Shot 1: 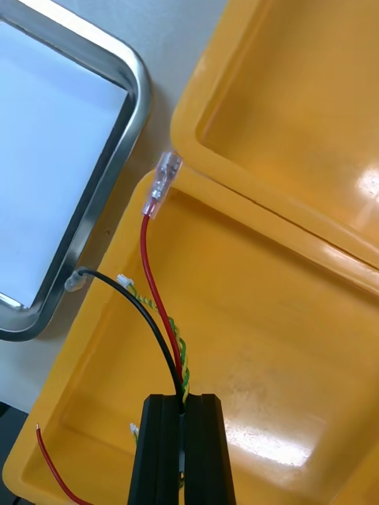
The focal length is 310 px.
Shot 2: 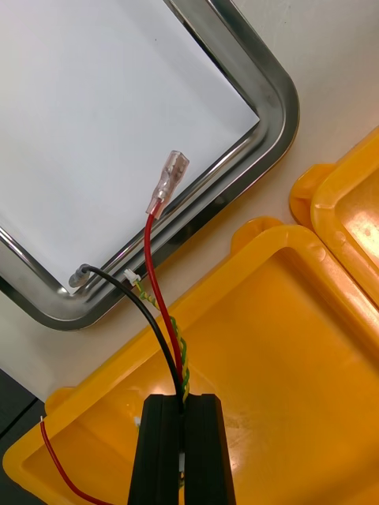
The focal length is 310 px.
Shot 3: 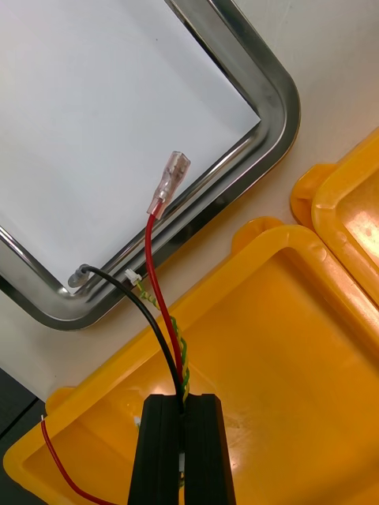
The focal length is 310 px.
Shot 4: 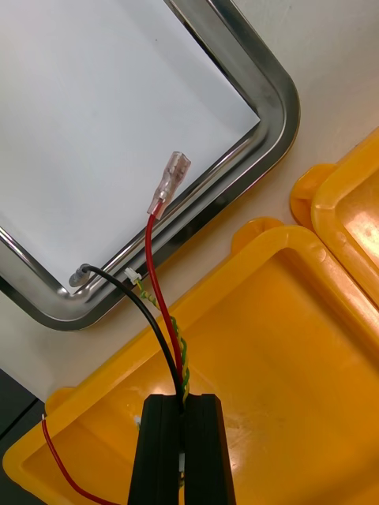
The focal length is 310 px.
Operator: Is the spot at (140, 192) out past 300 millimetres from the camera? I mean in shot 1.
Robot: No.
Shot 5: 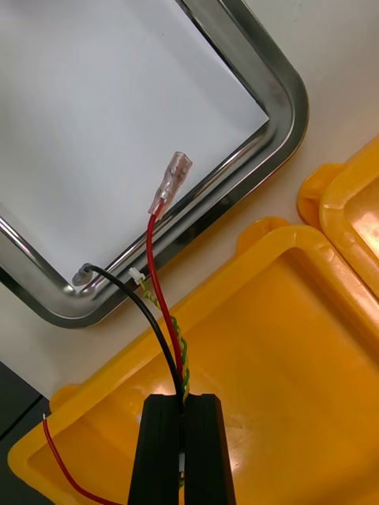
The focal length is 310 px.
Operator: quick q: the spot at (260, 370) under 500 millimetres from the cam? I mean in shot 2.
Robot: Yes.
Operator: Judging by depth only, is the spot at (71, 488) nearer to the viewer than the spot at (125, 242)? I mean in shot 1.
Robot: No.
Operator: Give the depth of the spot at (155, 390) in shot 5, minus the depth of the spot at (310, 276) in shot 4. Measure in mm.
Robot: 93 millimetres.
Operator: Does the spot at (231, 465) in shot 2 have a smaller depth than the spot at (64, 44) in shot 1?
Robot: No.
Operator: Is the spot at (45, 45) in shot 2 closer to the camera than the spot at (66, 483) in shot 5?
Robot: Yes.
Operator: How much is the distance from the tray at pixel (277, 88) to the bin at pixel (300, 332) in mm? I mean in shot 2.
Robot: 202 millimetres.
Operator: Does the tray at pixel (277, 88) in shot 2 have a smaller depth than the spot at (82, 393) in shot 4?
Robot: Yes.
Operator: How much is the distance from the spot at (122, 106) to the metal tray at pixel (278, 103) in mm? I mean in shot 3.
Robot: 112 millimetres.
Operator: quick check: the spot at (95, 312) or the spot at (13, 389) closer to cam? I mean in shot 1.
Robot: The spot at (95, 312).
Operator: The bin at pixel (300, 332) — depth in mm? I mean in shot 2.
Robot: 283 millimetres.
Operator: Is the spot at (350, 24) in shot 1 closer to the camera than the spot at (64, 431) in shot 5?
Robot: Yes.
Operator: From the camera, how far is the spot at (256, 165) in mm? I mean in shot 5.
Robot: 215 millimetres.
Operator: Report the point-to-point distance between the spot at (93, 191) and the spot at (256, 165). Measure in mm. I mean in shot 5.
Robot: 127 millimetres.
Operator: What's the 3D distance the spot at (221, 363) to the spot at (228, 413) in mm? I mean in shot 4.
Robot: 60 millimetres.
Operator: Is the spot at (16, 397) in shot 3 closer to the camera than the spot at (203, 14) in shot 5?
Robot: No.
